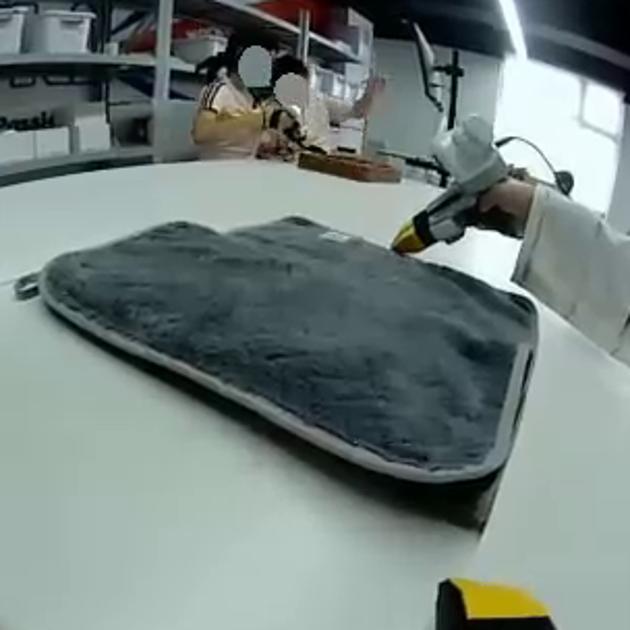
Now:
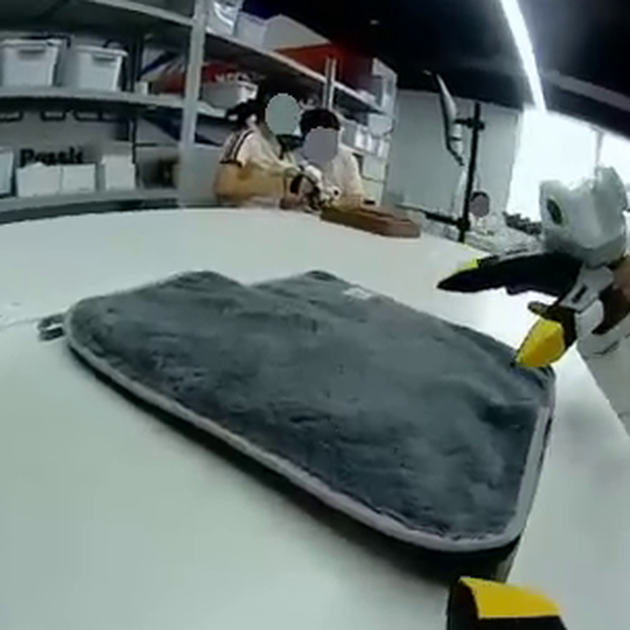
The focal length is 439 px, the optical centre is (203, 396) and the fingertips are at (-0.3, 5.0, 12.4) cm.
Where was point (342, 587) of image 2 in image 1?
[328, 529]
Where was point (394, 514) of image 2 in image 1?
[371, 447]
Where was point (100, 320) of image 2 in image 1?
[74, 275]
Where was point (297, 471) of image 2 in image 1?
[271, 407]
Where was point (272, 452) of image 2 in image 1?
[246, 391]
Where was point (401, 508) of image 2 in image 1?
[378, 441]
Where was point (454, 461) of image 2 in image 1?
[433, 393]
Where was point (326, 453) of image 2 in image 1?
[300, 389]
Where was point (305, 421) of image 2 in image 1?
[280, 358]
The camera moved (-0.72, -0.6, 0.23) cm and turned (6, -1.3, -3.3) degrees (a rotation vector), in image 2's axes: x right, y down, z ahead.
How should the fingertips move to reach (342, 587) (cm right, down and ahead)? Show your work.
Match in image 1: (328, 529)
Lens distortion: too large to triangulate
Estimated depth ≈ 14.9 cm
Right of the camera ≈ 5.3 cm
Down from the camera ≈ 7.3 cm
From the fingertips = (right, down, depth) − fingertips = (5.3, 7.3, 14.9) − (-0.3, 5.0, 12.4) = (5.6, 2.3, 2.5) cm
If I closed now, would that point be between the fingertips? no
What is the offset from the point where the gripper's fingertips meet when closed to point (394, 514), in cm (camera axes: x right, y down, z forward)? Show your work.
Match in image 1: (371, 447)
Lens distortion: too large to triangulate
Estimated depth ≈ 16.2 cm
Right of the camera ≈ 7.8 cm
Down from the camera ≈ 4.8 cm
From the fingertips = (right, down, depth) − fingertips = (7.8, 4.8, 16.2) − (-0.3, 5.0, 12.4) = (8.1, -0.2, 3.8) cm
If I closed now, would that point be between the fingertips? no
